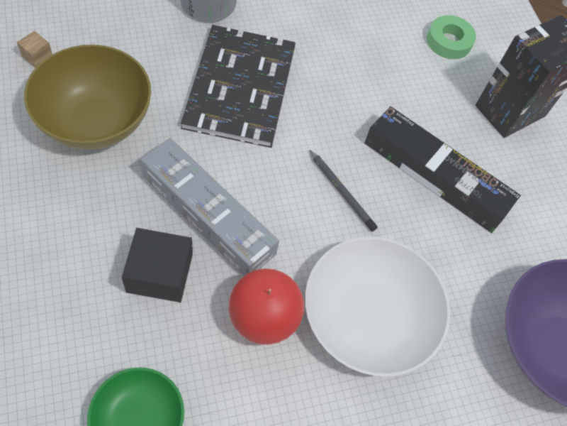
What's the depth of the box seen at [209, 207] in this frame? Measure in meters.
Answer:
0.750 m
Work out how far pixel [25, 283] is from the camera's viewpoint. Measure in meters.
Answer:
0.727 m
From the camera's point of view, which is nearer: the cube seen at [34, 48] or pixel [529, 18]?
Answer:
the cube seen at [34, 48]
Distance from the box seen at [209, 207] to the cube seen at [34, 48]? Measure in meters.
Answer:
0.327 m
I'm wondering how far pixel [529, 18] is from pixel [364, 72]. Measure in meters.
Answer:
0.294 m
Kindly provide the distance between pixel [6, 47] and pixel [103, 17]. Measure in meters.
Answer:
0.137 m
what depth is pixel [364, 72] at
Measure in meters.
Answer:
0.921 m
Distance of pixel [103, 17] from the lens? Measure in meters.
Answer:
0.920 m
